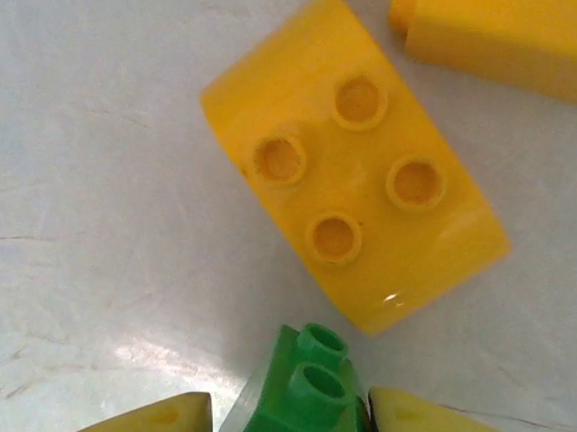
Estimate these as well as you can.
How far into the scene is the spot at (188, 261), counting from the camera?
1. 59 millimetres
2. 110 millimetres
Answer: 2
Find the depth of the spot at (109, 233).
1. 49 millimetres
2. 74 millimetres
3. 113 millimetres
Answer: 3
how far is it the spot at (496, 306) to the spot at (109, 233)
1. 54 millimetres
2. 143 millimetres
3. 34 millimetres
4. 88 millimetres
Answer: 4
Next: depth of the spot at (91, 326) minus depth of the spot at (128, 428).
1. 12 millimetres
2. 45 millimetres
3. 23 millimetres
4. 6 millimetres
Answer: 2
If I'm looking through this camera, how far away is the spot at (263, 392)?
1. 252 millimetres
2. 73 millimetres
3. 468 millimetres
4. 136 millimetres
Answer: 2
i need the depth for the spot at (248, 363)
1. 111 millimetres
2. 390 millimetres
3. 208 millimetres
Answer: 1
